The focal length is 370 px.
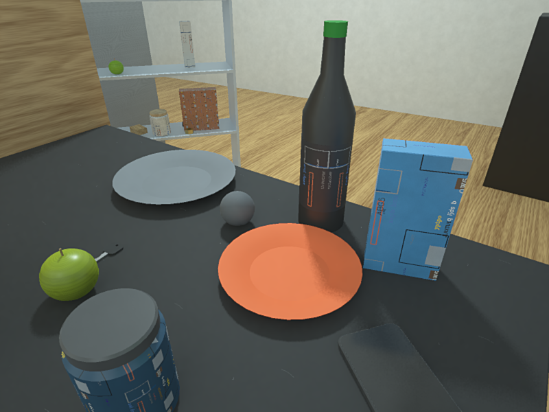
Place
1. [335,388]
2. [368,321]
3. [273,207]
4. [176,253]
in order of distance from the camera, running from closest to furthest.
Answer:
[335,388] → [368,321] → [176,253] → [273,207]

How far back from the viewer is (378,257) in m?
0.50

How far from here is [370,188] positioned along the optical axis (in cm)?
200.6

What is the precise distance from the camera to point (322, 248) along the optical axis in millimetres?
541

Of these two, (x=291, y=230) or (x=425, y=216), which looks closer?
(x=425, y=216)

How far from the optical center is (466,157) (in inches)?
15.97

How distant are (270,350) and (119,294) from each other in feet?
0.57

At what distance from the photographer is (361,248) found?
556mm

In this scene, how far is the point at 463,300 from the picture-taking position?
1.528 ft

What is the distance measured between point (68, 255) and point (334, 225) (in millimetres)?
374

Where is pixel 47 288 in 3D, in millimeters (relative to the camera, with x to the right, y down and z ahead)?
(-269, 97, 435)

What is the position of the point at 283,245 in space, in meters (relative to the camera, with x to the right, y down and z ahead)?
(0.014, 0.059, 0.554)

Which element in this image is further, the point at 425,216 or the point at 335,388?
the point at 425,216

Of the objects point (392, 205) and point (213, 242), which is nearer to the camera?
point (392, 205)

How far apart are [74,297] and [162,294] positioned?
0.10 meters

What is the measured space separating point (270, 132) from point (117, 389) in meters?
2.54

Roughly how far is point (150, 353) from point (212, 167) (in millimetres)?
522

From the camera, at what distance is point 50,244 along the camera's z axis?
565mm

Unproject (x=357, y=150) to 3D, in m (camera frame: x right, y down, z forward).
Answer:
(0.554, -0.367, 2.445)

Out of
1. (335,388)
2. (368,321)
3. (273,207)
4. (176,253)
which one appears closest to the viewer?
(335,388)

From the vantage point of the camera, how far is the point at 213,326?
43.2 centimetres

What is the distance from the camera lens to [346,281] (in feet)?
1.56

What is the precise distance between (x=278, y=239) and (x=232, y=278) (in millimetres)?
109
